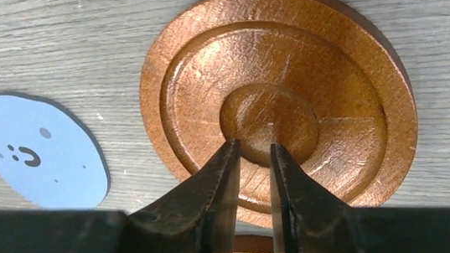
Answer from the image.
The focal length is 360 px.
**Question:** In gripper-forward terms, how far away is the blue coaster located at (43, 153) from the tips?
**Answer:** 0.026 m

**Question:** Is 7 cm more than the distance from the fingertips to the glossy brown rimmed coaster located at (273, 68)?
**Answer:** yes

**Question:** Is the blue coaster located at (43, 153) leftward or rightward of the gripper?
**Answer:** left

